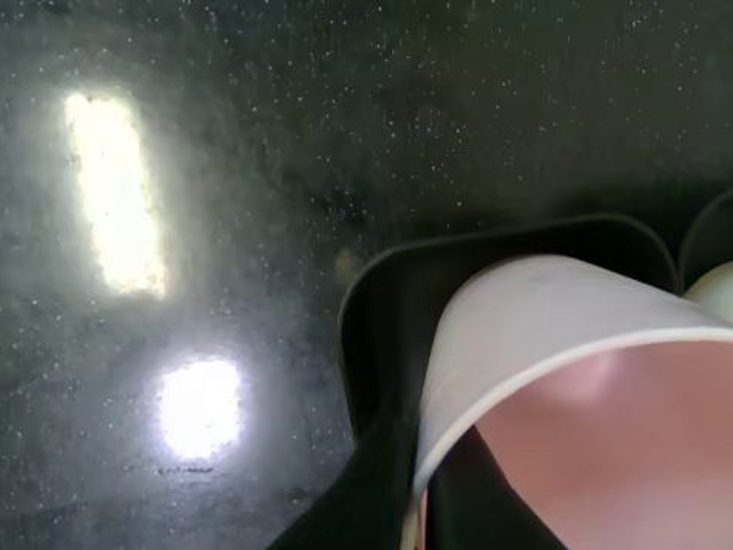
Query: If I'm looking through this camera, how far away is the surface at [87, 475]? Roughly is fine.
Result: 16 centimetres.
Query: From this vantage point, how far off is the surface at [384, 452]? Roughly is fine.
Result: 8 centimetres.
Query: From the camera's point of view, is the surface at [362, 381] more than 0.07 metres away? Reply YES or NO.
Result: YES.
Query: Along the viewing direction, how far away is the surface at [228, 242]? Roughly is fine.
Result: 15 centimetres.
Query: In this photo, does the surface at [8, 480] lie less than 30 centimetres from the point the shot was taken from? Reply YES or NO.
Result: YES.
